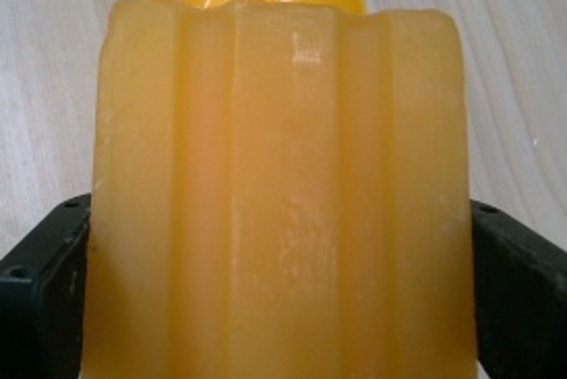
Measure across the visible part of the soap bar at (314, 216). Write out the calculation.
Physical size ≈ 6.5 cm
Edges: (92, 216), (468, 216)
Size in pixels = 468 - 92 = 376 px
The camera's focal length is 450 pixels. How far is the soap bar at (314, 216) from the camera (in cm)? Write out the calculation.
Distance from the camera = focal length * physical size / size in pixels = 450 * 6.5 / 376 = 7.8 cm
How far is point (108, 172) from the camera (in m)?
0.076
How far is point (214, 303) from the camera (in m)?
0.073
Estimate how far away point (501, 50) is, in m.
0.217
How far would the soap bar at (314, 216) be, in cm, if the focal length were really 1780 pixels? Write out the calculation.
Distance from the camera = focal length * physical size / size in pixels = 1780 * 6.5 / 376 = 30.8 cm
